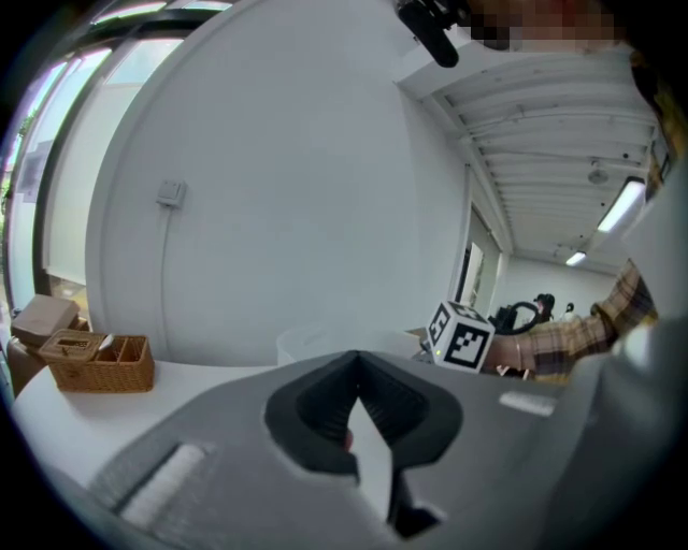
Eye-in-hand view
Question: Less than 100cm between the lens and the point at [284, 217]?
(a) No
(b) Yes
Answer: (b)

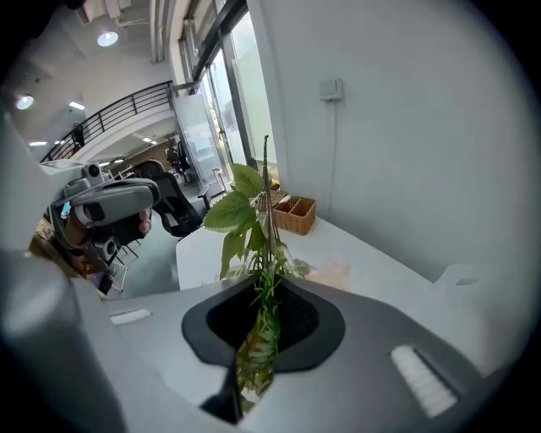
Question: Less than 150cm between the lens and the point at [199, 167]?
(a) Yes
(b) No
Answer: (b)

